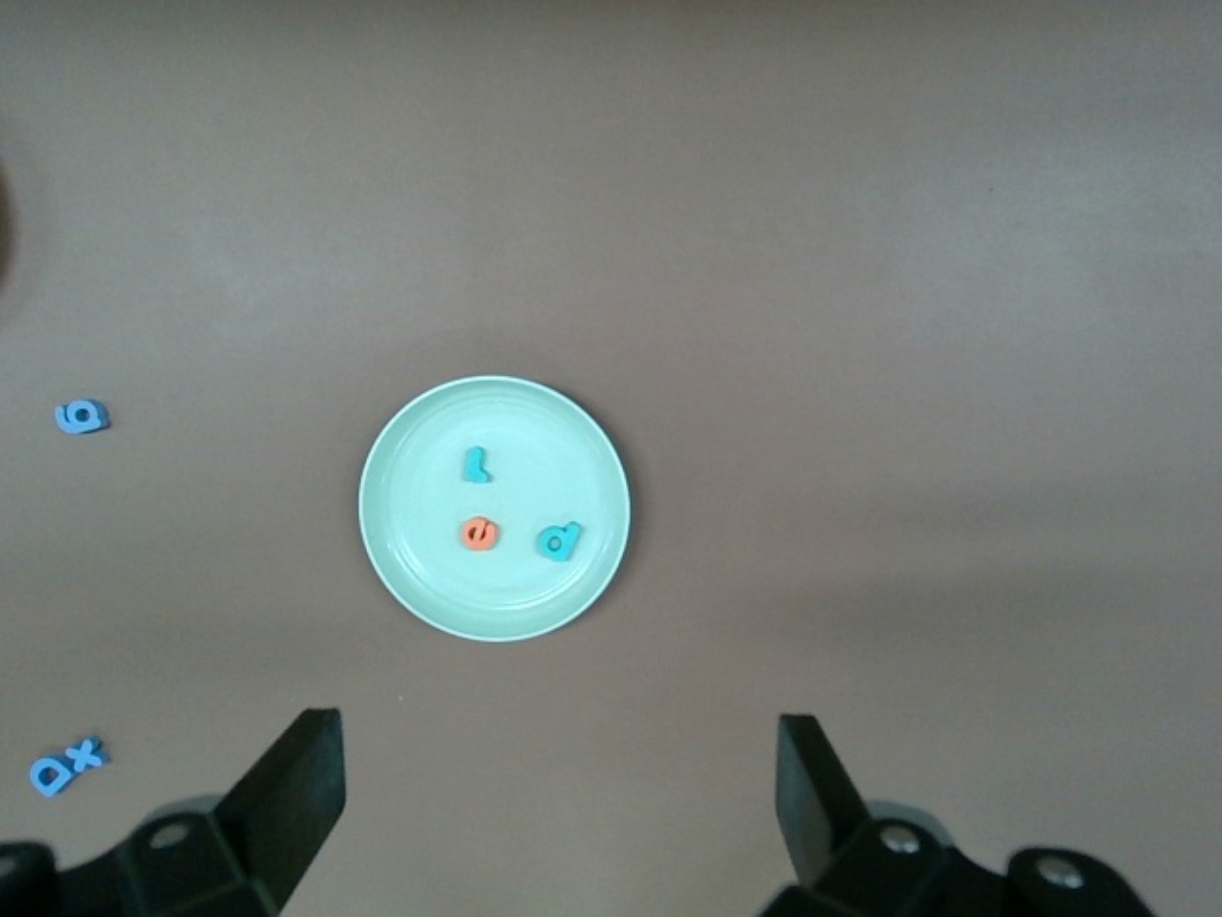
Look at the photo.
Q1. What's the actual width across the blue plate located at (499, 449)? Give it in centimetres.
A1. about 20 cm

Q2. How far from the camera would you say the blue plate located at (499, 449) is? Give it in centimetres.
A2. about 56 cm

